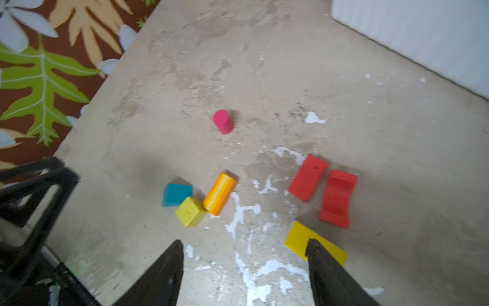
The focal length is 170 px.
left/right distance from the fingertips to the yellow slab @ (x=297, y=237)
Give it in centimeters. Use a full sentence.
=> The arm's lateral step to align the jaws with the yellow slab @ (x=297, y=237) is 6.1 cm to the right.
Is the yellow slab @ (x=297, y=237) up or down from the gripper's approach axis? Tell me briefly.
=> Shift down.
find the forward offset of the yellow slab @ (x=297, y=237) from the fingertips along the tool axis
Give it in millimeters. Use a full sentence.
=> The approach depth from the fingertips to the yellow slab @ (x=297, y=237) is about 68 mm.
